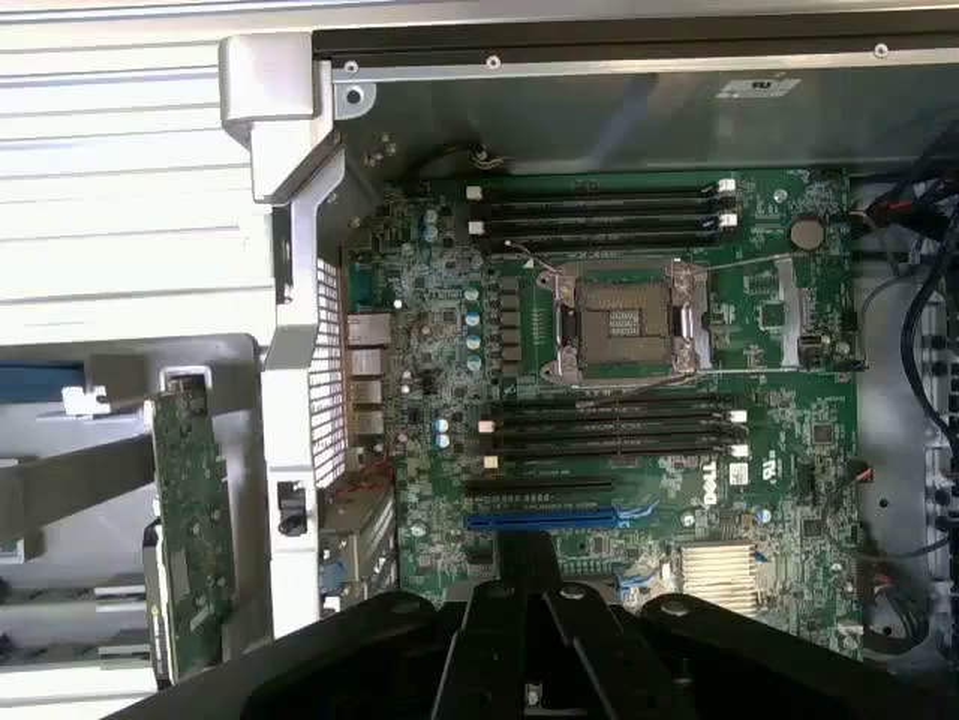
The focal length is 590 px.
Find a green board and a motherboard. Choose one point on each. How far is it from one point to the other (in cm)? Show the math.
Green board: at (800, 411), depth ≈ 35.5 cm
Motherboard: at (604, 360), depth ≈ 35.5 cm
Difference in the image plane ≈ 12.4 cm
Depth difference = 35.5 − 35.5 = 0.0 cm
Straight-line distance = √(difference in the image plane² + depth difference²) = √(12.4² + 0.0²) = 12.4 cm
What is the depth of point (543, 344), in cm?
35.6
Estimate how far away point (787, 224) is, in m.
0.353
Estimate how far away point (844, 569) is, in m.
0.357
